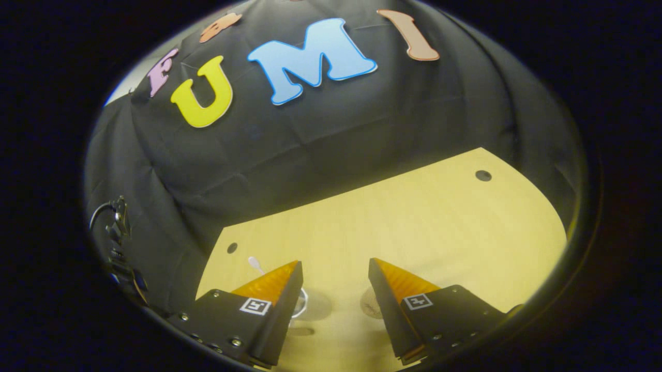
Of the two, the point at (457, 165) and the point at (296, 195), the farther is the point at (296, 195).
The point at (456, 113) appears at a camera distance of 409 mm.
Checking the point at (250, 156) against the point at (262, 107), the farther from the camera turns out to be the point at (250, 156).
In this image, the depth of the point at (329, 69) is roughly 364 mm.
